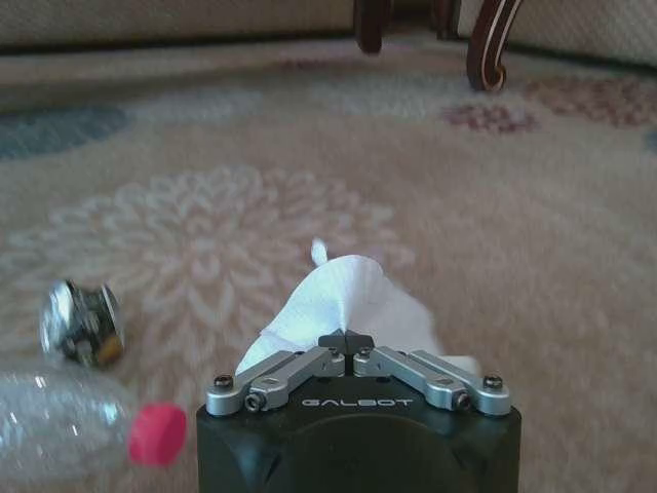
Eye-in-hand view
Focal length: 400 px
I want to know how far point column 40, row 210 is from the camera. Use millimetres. 515
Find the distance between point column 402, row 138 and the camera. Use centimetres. 73
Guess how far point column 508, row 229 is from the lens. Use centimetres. 46
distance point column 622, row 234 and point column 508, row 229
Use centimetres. 12
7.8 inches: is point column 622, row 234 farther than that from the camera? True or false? True.
